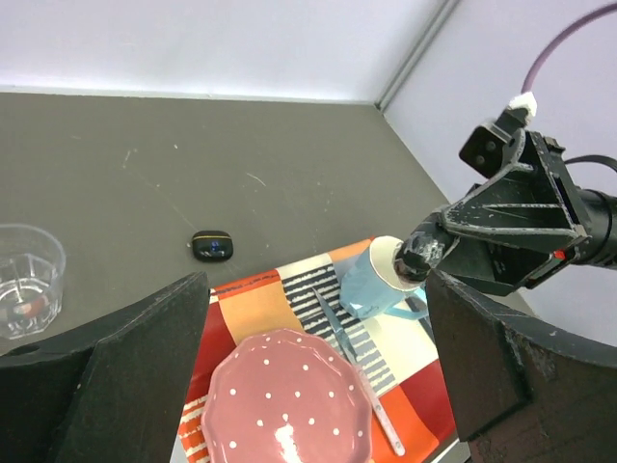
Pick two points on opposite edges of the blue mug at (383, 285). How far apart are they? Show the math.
Real size ≈ 10.3 cm
Edge pixels: (383, 313), (385, 237)
Size in pixels = √((385 − 383)² + (313 − 237)²) = 76 px
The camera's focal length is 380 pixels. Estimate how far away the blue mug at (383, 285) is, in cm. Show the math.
Depth = focal length × real size ÷ size in pixels = 380 × 10.3 ÷ 76 = 51.5 cm
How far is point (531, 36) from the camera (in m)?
0.715
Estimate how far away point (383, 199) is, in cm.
74.9
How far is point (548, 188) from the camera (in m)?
0.250
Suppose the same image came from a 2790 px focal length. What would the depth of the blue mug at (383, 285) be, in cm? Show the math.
Depth = focal length × real size ÷ size in pixels = 2790 × 10.3 ÷ 76 = 378.1 cm
